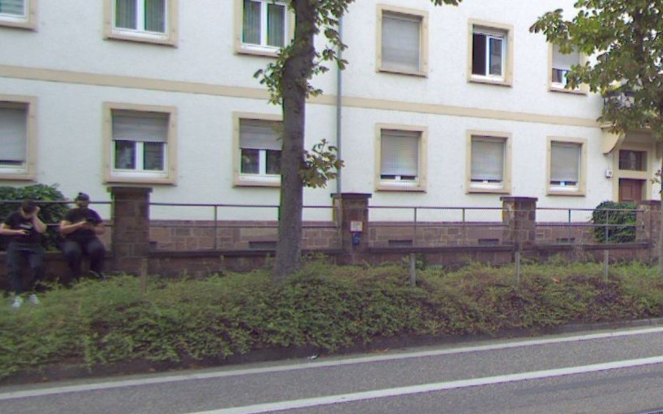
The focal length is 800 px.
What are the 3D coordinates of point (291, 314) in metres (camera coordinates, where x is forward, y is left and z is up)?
(9.04, 0.39, -1.12)

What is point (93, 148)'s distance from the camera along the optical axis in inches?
745

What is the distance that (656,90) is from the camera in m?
12.2

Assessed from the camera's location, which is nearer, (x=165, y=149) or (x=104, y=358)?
(x=104, y=358)

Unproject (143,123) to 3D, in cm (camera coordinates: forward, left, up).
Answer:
(1942, 404, 180)

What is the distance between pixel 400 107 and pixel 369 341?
512 inches

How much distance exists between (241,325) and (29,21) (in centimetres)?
1193

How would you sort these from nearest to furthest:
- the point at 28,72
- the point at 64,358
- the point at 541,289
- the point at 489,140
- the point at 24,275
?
the point at 64,358, the point at 541,289, the point at 24,275, the point at 28,72, the point at 489,140

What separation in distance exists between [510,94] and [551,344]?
14887 mm

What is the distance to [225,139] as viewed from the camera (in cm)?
1987

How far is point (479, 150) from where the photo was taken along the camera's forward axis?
22474mm

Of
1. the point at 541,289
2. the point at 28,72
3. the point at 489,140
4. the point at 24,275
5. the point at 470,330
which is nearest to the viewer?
the point at 470,330

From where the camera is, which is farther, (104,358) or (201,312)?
(201,312)

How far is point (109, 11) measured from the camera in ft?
63.5

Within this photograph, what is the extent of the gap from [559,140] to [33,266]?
51.5ft

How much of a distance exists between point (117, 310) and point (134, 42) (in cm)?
1156

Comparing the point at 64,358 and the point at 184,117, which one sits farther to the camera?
the point at 184,117

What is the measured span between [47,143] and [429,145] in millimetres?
8993

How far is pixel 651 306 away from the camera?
1079 centimetres

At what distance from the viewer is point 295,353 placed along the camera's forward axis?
8.87 m

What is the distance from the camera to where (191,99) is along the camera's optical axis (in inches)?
772

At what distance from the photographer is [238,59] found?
65.6 ft

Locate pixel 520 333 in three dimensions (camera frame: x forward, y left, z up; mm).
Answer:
(9580, -2297, -1499)
